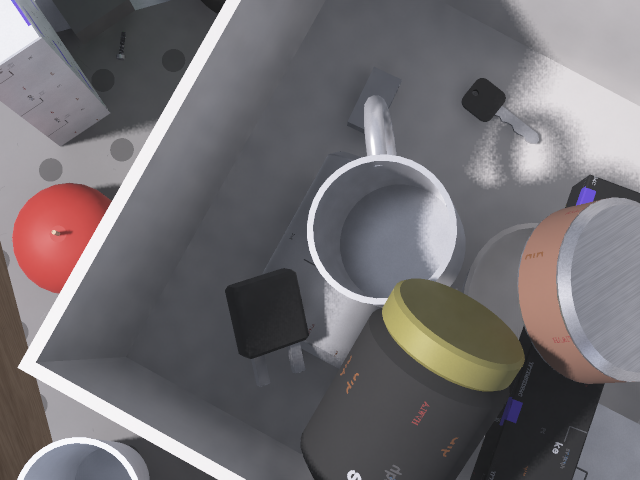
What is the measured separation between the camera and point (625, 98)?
2.289 feet

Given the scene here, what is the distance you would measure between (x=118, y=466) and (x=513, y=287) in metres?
0.261

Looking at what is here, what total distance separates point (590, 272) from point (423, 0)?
270mm

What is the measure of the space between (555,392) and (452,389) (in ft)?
0.341

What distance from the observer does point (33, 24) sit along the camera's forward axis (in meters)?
0.532

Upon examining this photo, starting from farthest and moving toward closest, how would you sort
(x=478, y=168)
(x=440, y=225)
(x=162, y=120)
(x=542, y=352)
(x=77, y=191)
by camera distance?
(x=478, y=168) → (x=77, y=191) → (x=440, y=225) → (x=542, y=352) → (x=162, y=120)

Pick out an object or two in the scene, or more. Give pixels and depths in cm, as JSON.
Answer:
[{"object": "can", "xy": [585, 291], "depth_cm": 49.4}, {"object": "plug", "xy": [268, 319], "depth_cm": 58.6}]

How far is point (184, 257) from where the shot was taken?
2.261 feet

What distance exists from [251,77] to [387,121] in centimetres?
7.8

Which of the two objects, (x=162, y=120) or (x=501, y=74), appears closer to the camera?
(x=162, y=120)

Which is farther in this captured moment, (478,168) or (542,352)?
(478,168)

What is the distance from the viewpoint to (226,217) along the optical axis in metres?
0.692

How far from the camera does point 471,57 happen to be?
2.299ft

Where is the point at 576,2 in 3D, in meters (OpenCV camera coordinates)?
(0.137, -0.127, 0.598)

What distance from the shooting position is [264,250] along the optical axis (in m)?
0.690

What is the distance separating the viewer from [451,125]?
0.697 metres

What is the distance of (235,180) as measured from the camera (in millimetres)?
694

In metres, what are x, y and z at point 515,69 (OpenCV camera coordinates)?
(0.122, -0.107, 0.700)
